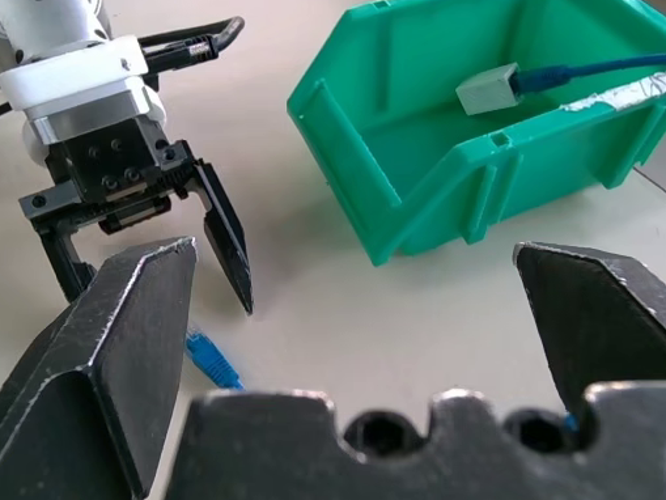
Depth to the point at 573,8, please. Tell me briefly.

Roughly 27.5 cm from the viewpoint.

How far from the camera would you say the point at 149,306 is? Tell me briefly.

About 7.5 cm.

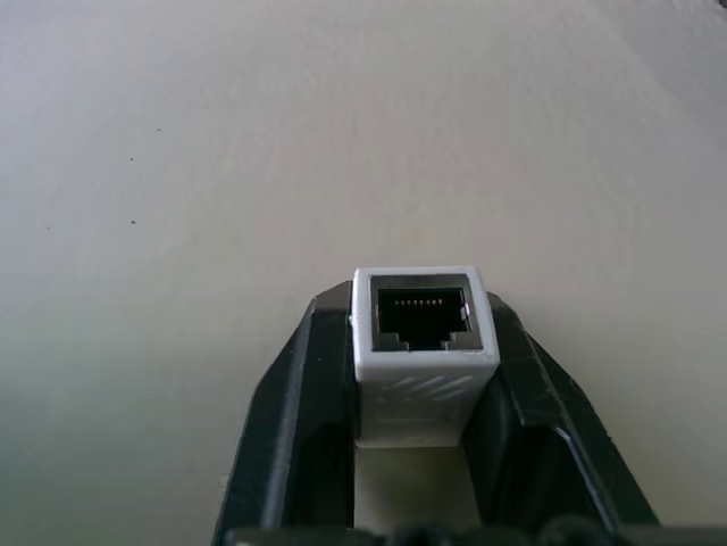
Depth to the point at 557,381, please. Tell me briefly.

Roughly 6.3 cm from the viewpoint.

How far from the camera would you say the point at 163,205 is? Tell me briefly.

About 12.8 cm.

